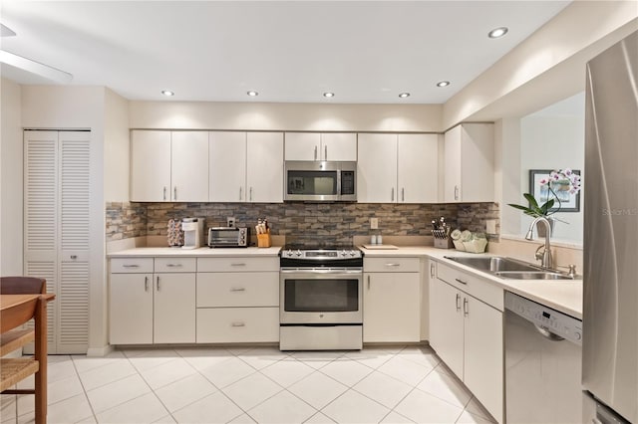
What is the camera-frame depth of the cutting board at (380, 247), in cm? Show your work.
Edge pixels: (362, 247), (398, 247)
Actual span parallel to the image plane ≈ 39.3 cm
Apparent span = 398 - 362 = 36 px
Focal length ≈ 290 px
Depth = focal length · actual span / apparent span = 290 · 39.3 / 36 = 316.6 cm
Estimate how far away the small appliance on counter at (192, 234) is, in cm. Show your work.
Edge pixels: (192, 217), (192, 248)
Actual span parallel to the image plane ≈ 32.4 cm
Apparent span = 248 - 217 = 31 px
Depth = focal length · actual span / apparent span = 290 · 32.4 / 31 = 303.1 cm
